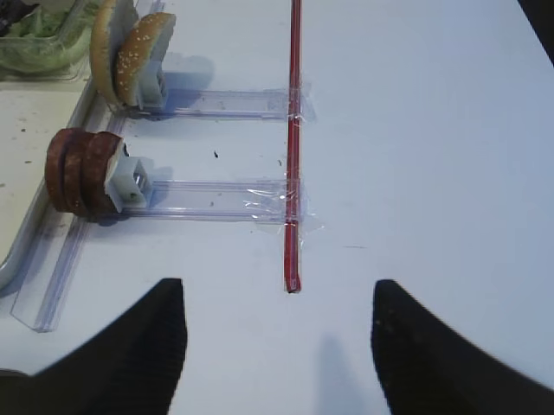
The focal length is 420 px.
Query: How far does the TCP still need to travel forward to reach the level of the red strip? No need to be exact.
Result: Roughly 27 centimetres.
